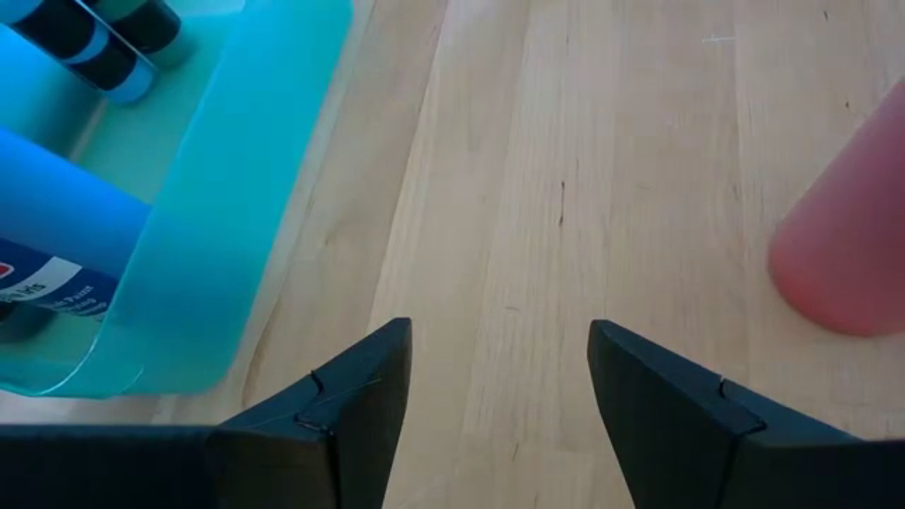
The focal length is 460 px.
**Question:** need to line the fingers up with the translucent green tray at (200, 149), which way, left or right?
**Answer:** left

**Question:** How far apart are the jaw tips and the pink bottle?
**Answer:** approx. 3.8 inches

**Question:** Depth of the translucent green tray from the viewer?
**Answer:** approx. 6.6 inches

